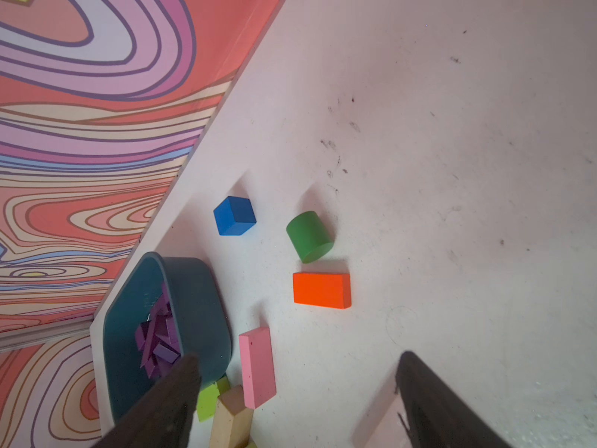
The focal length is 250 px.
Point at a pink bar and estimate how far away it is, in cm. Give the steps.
Location: (256, 352)
Endpoints: (242, 369), (273, 366)
Apparent span = sqrt((273 - 242)**2 + (369 - 366)**2) = 31 px
Actual span ~ 3.2 cm
Distance = focal length * actual span / apparent span = 250 * 3.2 / 31 = 25.8 cm
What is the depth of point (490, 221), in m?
0.151
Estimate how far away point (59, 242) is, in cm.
45.5
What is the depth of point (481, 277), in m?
0.153
